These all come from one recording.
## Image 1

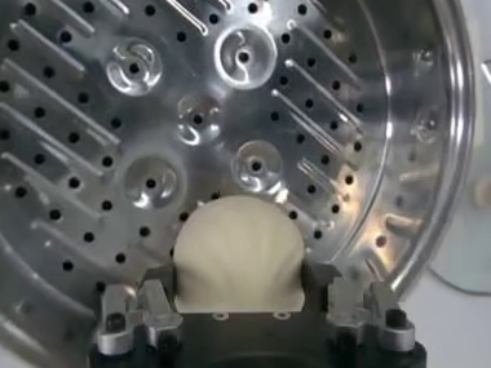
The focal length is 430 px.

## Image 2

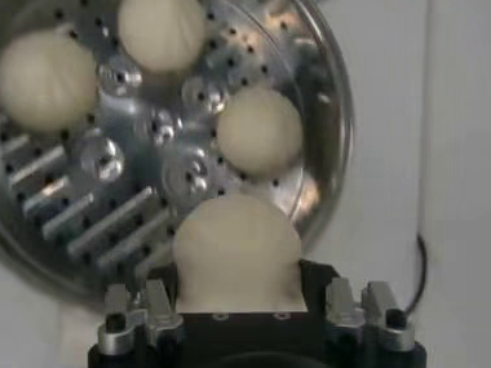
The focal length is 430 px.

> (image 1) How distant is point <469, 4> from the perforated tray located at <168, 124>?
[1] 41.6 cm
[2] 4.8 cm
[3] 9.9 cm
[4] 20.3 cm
1
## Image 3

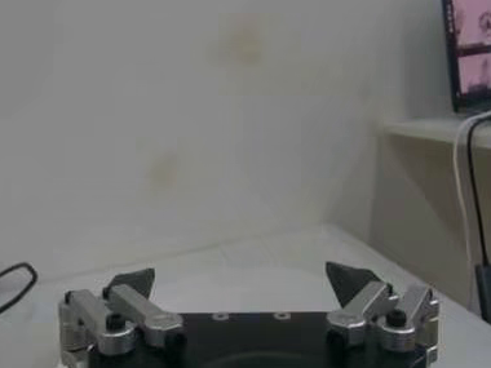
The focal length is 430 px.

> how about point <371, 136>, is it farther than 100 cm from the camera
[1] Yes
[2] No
2
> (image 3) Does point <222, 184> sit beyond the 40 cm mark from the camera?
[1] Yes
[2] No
1
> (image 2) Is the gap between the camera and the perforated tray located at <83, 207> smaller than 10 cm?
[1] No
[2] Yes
1
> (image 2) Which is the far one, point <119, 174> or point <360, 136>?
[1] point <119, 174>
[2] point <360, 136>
2
